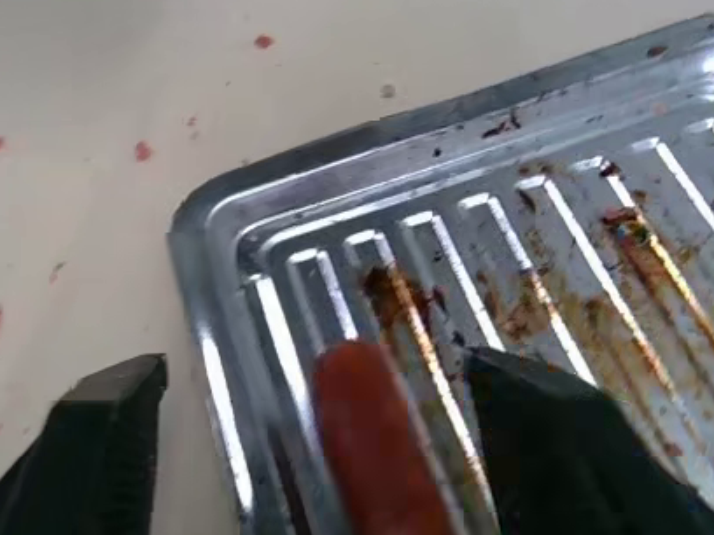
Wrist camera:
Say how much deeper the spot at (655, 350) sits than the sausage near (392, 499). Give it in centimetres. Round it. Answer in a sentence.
It's 3 centimetres farther away.
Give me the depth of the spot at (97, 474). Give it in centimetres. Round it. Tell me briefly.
Around 7 centimetres.
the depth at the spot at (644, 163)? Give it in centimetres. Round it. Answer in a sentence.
Its depth is about 16 centimetres.
